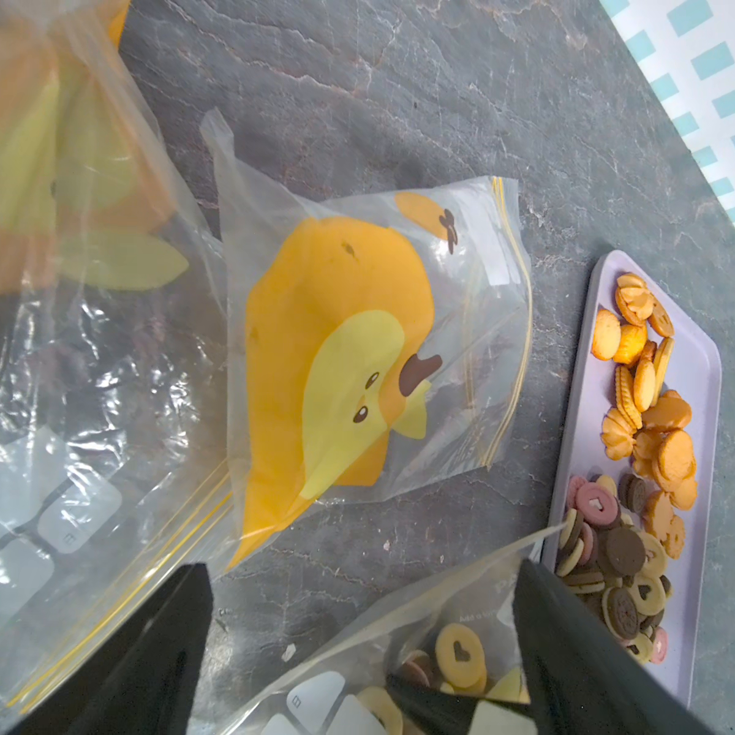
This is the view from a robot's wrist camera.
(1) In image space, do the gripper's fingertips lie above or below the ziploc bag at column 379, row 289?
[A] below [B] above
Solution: A
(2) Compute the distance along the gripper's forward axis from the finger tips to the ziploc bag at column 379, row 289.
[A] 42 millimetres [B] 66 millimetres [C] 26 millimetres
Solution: B
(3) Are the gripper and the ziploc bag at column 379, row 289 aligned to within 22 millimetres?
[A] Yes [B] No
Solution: B
